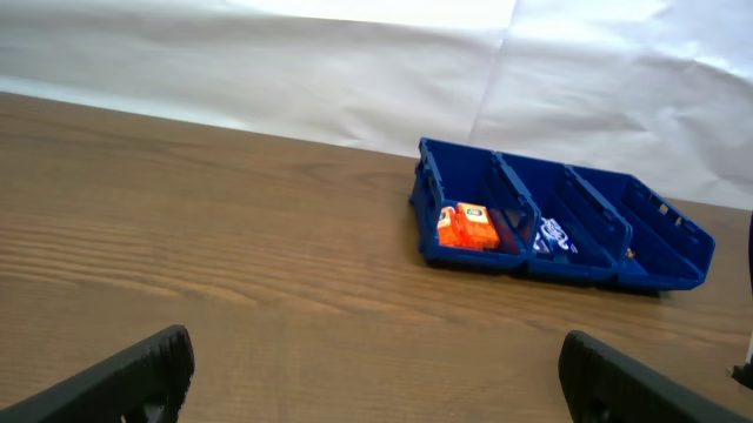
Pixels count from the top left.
How far does the hand need to go straight ahead to be even with the blue three-compartment tray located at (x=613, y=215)? I need it in cm. -> 29.7 cm
How far to the side of the end effector does the blue three-compartment tray lie? I need it in cm. -> right by 23.7 cm
